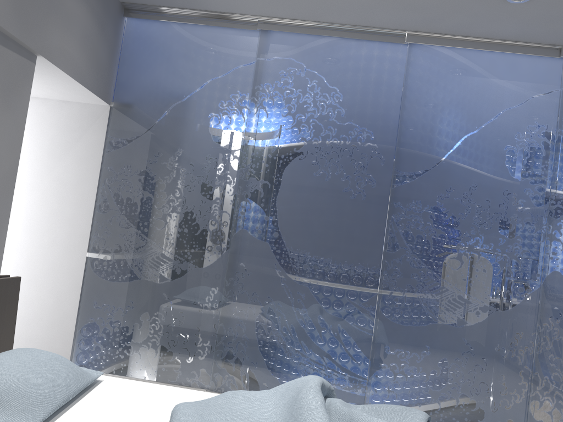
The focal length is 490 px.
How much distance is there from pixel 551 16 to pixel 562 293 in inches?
69.5

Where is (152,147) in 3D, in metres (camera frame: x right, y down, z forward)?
(-0.94, -0.46, 3.57)

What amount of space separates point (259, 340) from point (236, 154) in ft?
4.36

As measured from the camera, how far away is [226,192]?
3.50 m

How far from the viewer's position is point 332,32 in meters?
3.50

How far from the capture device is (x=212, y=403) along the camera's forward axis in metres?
2.06

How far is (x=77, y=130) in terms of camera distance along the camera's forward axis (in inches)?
143

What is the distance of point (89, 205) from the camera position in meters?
3.59

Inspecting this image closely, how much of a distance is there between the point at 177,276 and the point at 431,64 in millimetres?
2334

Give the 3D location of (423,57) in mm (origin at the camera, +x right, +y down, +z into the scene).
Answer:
(995, -1080, 3428)

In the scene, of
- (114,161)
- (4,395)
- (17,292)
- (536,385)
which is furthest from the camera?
(114,161)

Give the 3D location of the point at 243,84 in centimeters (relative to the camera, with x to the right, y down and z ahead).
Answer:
(-28, -92, 355)

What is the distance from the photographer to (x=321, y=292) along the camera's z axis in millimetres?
3383

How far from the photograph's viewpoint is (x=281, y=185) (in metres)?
3.46

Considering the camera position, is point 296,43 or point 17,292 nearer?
point 17,292

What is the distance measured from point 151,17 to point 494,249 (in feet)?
9.75

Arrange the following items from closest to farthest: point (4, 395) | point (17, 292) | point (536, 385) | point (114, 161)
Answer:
point (4, 395) < point (17, 292) < point (536, 385) < point (114, 161)

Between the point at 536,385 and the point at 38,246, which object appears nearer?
the point at 536,385

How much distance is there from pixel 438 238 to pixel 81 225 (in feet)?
8.39

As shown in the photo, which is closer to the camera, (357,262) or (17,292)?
(17,292)

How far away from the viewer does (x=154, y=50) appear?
3.62m

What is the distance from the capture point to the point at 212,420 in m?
1.85

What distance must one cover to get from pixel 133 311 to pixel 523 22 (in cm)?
325
